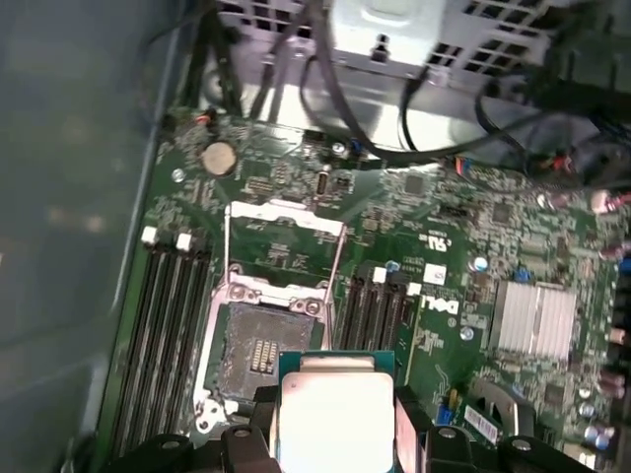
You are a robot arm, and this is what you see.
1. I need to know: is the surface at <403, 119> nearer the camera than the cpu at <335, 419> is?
No
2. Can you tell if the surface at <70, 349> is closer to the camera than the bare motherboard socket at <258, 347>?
Yes
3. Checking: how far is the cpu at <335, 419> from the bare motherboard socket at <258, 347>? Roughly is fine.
10 centimetres
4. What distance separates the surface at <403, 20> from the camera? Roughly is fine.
17 centimetres
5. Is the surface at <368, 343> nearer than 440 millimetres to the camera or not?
Yes
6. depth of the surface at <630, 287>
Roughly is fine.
25 centimetres
